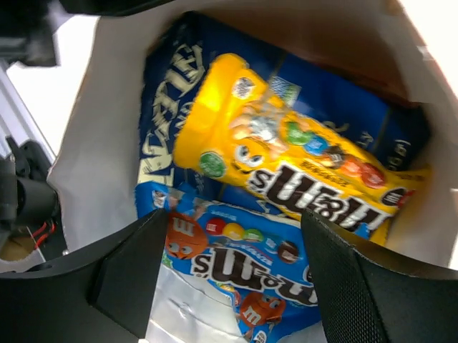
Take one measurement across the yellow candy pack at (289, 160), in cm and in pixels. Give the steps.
Real size ≈ 11.2 cm
Edge pixels: (194, 103), (387, 219)
Apparent size = √((387 - 194)² + (219 - 103)²) = 225 px
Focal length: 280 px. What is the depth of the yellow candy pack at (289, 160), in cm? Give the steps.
Distance from the camera = focal length × real size / apparent size = 280 × 11.2 / 225 = 13.9 cm
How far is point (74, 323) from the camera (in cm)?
6.6
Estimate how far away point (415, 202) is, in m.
0.145
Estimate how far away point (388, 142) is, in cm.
14.6
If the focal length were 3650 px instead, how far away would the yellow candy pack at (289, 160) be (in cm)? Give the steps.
Distance from the camera = focal length × real size / apparent size = 3650 × 11.2 / 225 = 181.7 cm
